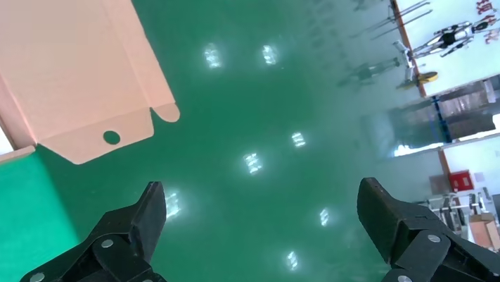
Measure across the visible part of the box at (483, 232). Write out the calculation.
Physical size ≈ 32.4 cm
Opposite edges: (473, 236), (497, 229)
Apparent size = √((497 − 473)² + (236 − 229)²) = 25 px
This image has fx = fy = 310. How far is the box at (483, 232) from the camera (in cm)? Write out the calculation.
Depth = focal length × physical size ÷ apparent size = 310 × 32.4 ÷ 25 = 401.8 cm
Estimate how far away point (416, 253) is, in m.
0.09
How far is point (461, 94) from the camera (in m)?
4.85
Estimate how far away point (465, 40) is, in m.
4.63
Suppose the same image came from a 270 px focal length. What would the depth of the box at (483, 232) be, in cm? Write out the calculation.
Depth = focal length × physical size ÷ apparent size = 270 × 32.4 ÷ 25 = 349.9 cm
